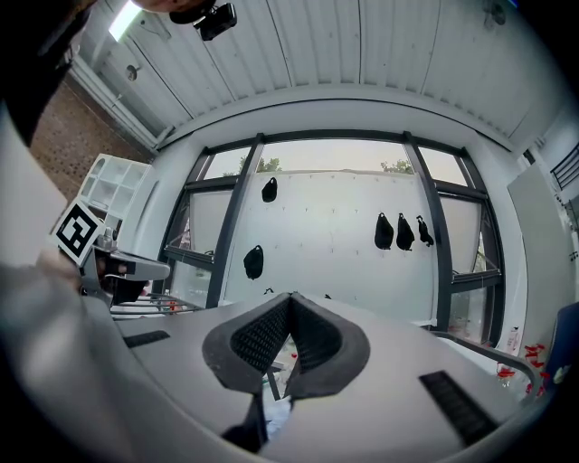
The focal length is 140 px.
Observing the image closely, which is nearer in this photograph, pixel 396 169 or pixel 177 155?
pixel 396 169

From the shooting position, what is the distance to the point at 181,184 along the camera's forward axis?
4.588ft

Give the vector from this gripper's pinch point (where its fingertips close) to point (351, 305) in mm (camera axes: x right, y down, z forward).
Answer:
(397, 463, 666)

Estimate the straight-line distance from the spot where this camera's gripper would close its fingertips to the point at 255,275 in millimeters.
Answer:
955

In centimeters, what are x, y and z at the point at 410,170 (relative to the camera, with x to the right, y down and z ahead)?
(113.6, -53.0, 100.9)

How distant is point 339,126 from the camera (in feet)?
4.02

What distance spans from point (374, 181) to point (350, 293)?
90.9 cm

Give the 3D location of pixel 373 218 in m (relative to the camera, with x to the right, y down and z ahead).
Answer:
(0.611, -0.055, 0.931)

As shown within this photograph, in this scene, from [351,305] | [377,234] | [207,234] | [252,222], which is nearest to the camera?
[351,305]

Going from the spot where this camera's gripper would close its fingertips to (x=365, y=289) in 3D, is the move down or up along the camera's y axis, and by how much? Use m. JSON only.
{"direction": "down", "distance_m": 0.368}

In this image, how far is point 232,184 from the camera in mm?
1262

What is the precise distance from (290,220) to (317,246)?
0.29 metres

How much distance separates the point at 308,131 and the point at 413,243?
148.3 cm

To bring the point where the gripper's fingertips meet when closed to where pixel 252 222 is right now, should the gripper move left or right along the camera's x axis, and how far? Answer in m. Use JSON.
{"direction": "left", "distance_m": 0.320}

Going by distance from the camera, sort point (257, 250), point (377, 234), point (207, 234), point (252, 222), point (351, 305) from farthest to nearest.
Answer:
1. point (207, 234)
2. point (252, 222)
3. point (257, 250)
4. point (377, 234)
5. point (351, 305)

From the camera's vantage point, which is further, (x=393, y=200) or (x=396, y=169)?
(x=396, y=169)

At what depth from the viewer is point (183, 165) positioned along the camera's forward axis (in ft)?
4.54

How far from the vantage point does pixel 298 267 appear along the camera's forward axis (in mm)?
932

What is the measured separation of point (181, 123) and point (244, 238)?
219.4 cm

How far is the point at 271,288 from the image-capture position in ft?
3.01

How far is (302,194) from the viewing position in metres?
1.13

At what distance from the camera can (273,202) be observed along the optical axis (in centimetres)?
116.2

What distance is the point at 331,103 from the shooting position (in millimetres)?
1038

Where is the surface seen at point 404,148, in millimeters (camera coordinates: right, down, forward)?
(1205, -819, 1087)

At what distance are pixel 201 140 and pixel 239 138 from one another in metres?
0.62

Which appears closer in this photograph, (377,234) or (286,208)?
(377,234)

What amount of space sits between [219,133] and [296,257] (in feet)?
5.90
